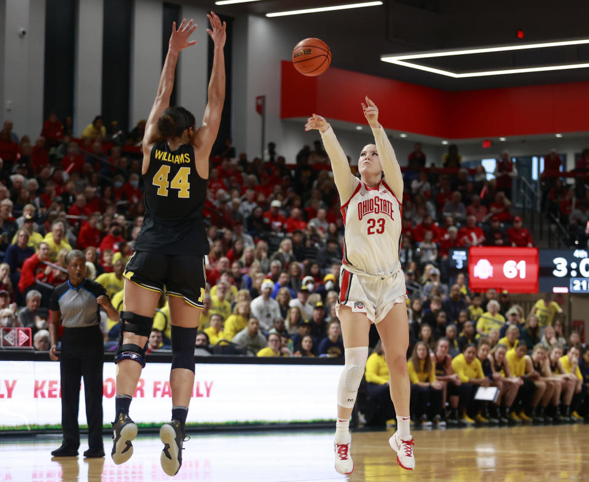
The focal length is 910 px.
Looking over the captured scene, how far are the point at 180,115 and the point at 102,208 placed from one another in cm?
1155

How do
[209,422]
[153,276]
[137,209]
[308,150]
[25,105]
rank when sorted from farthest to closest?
[308,150]
[25,105]
[137,209]
[209,422]
[153,276]

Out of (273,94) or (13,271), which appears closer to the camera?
(13,271)

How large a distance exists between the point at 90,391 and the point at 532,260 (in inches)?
391

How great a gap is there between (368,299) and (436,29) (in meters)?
21.5

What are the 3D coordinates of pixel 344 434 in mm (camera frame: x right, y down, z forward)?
(360, 1380, 6512)

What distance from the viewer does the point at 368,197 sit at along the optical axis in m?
6.63

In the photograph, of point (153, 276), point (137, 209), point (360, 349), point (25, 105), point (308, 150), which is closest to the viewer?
point (153, 276)

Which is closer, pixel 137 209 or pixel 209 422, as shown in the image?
pixel 209 422

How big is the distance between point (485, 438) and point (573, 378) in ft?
17.9

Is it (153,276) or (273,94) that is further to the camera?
(273,94)

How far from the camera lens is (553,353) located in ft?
52.8

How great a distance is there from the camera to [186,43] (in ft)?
18.4

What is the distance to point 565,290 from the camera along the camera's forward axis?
52.7 ft

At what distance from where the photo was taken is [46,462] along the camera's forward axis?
25.3 ft

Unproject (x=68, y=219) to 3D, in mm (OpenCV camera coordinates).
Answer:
(-3893, -365, 15703)

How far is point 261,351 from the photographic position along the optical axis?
41.2ft

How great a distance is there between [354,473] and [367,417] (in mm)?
6519

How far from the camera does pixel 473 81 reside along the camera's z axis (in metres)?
28.8

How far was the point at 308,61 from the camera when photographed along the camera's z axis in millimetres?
7441

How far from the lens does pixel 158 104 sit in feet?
17.6

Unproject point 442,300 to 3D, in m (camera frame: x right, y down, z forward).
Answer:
(2.70, 1.09, 16.62)

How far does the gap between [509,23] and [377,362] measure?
15799mm
